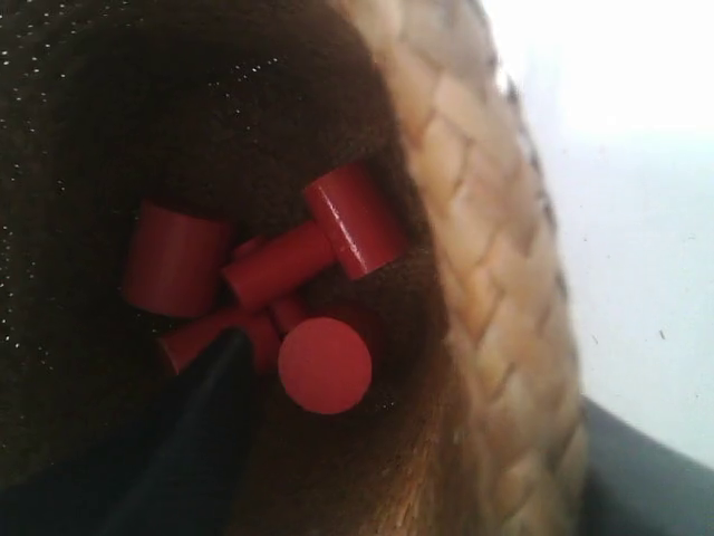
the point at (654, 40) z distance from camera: 0.31 m
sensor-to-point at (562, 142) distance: 0.32 m
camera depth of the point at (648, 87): 0.31 m
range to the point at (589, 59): 0.31 m
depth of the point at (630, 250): 0.31 m
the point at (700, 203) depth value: 0.30 m
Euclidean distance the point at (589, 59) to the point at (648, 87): 0.04 m
